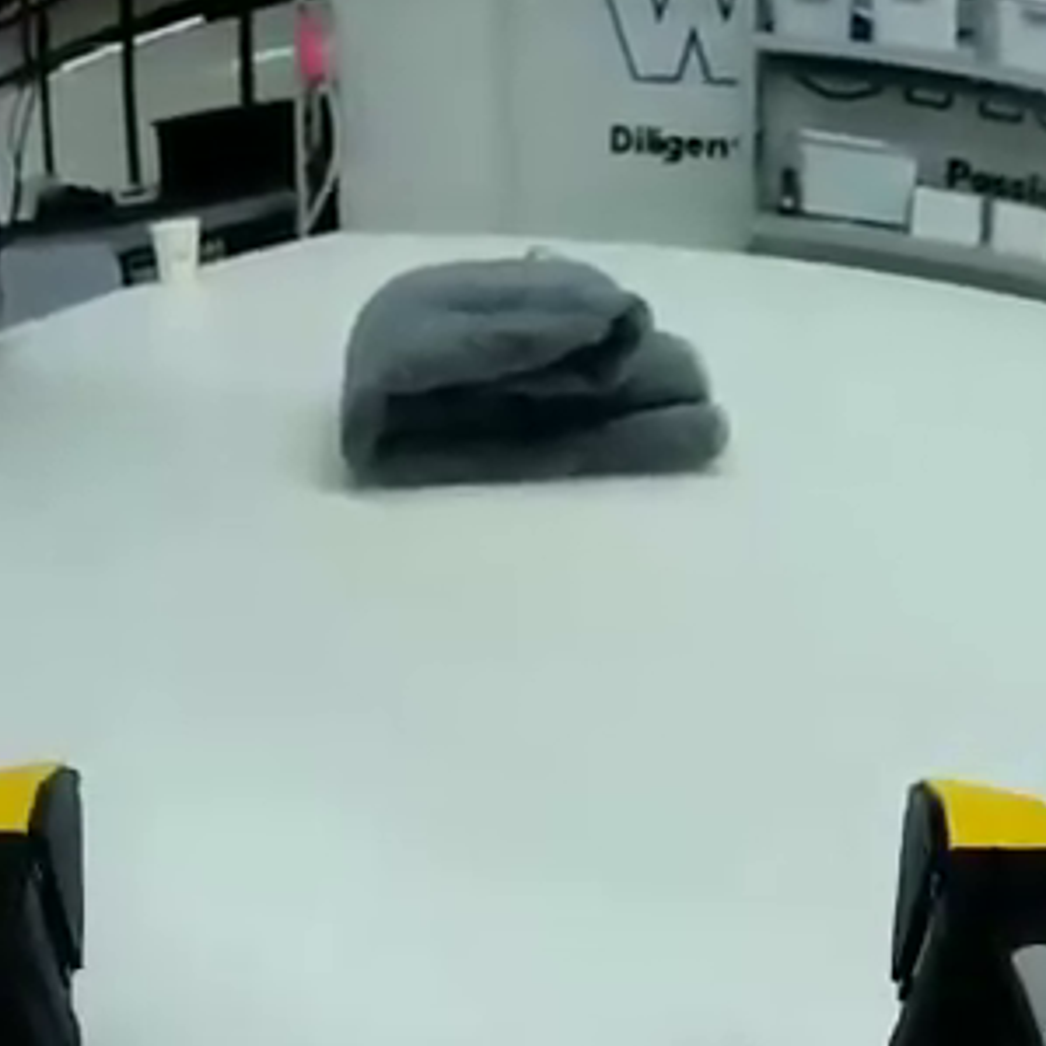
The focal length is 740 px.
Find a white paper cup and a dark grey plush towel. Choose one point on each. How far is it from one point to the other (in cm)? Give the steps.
White paper cup: at (183, 232), depth ≈ 93.0 cm
Dark grey plush towel: at (491, 365), depth ≈ 35.6 cm
Difference in the image plane ≈ 47.1 cm
Depth difference = 93.0 - 35.6 = 57.4 cm
Straight-line distance = √(difference in the image plane² + depth difference²) = √(47.1² + 57.4²) = 74.3 cm
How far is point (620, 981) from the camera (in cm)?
13.4
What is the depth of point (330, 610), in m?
0.277
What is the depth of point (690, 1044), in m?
0.116
